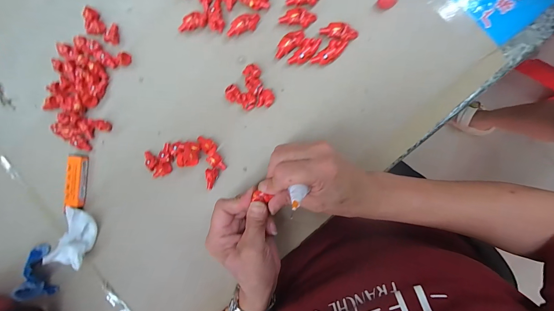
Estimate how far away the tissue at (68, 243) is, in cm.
33.9
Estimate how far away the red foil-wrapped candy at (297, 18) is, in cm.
29.8
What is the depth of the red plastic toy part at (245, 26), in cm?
30.8
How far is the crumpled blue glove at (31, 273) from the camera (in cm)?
36.2
